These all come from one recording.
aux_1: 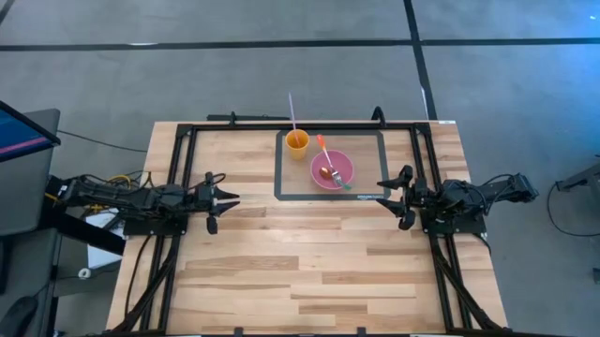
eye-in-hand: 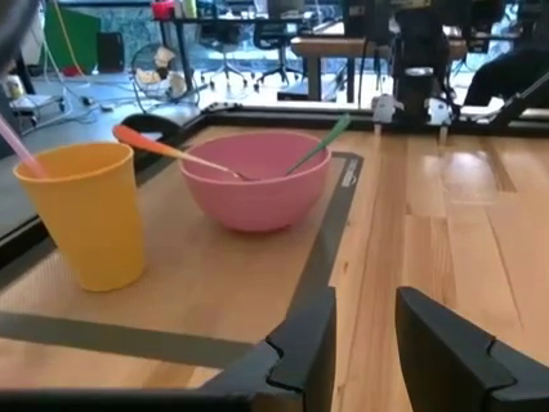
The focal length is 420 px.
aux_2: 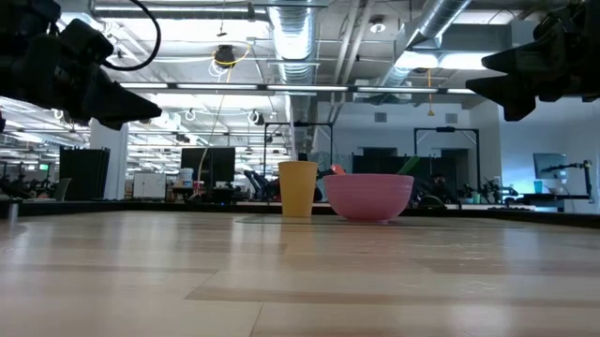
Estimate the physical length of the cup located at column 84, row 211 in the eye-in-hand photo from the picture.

12.2 cm

